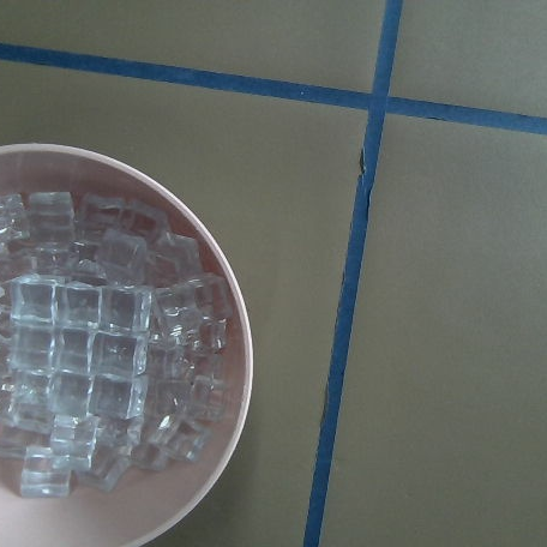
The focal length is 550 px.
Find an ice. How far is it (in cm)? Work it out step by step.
Pixel: (6, 215)
Opposite edges: (2, 196), (12, 239)
Span in the image = sqrt((12 - 2)^2 + (239 - 196)^2) = 44 px
True span ≈ 2.4 cm
Depth = focal length * true span / span in the image = 550 * 2.4 / 44 = 30.0 cm
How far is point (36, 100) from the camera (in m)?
0.35
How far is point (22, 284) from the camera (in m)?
0.30
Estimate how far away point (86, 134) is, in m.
0.35
